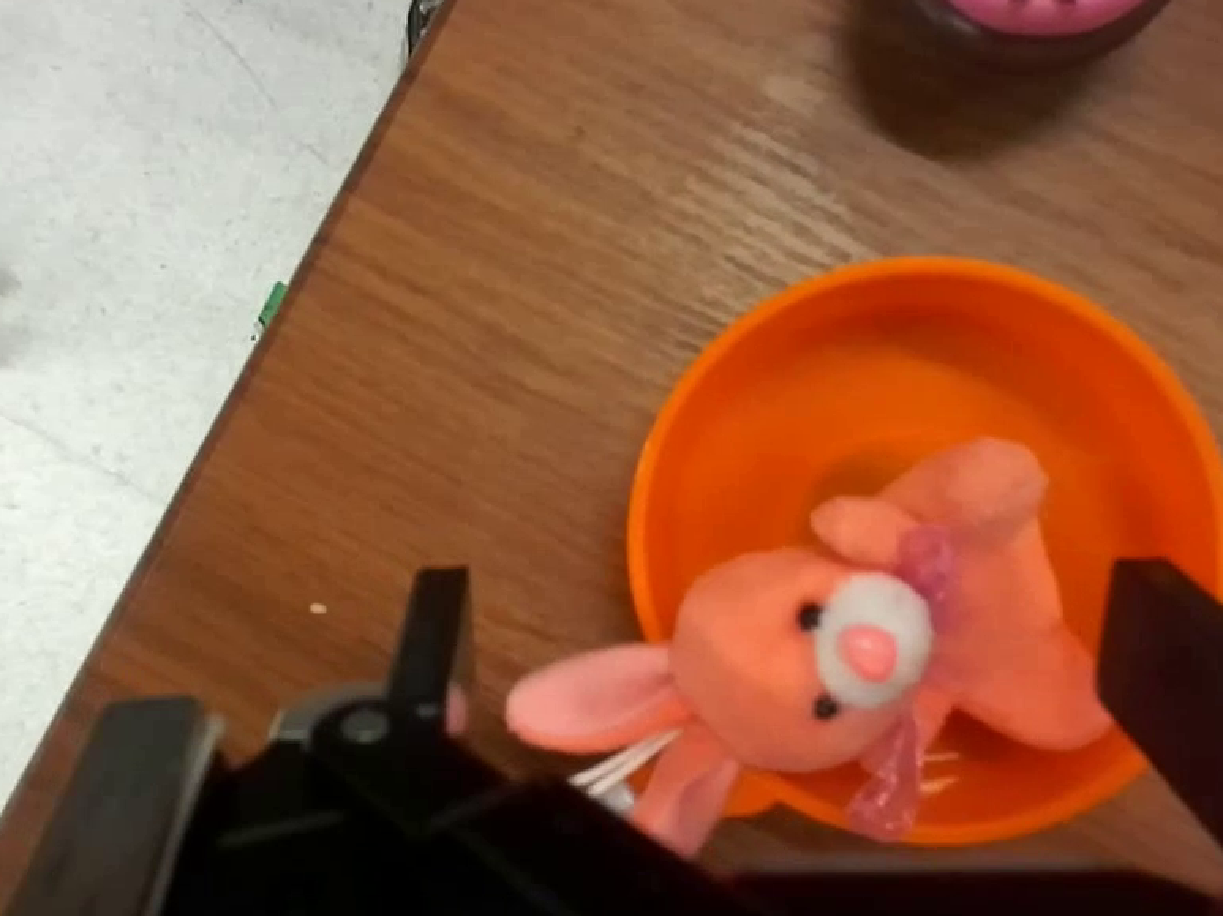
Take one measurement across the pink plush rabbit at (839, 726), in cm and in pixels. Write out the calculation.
Physical size ≈ 4.8 cm
Edges: (752, 553), (897, 840)
Size in pixels = √((897 − 752)² + (840 − 553)²) = 322 px
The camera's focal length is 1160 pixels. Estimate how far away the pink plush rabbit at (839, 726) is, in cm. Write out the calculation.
Depth = focal length × physical size ÷ size in pixels = 1160 × 4.8 ÷ 322 = 17.3 cm
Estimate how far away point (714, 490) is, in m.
0.199
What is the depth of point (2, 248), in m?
1.029
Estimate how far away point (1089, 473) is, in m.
0.199
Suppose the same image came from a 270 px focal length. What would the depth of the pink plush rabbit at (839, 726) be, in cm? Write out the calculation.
Depth = focal length × physical size ÷ size in pixels = 270 × 4.8 ÷ 322 = 4.0 cm
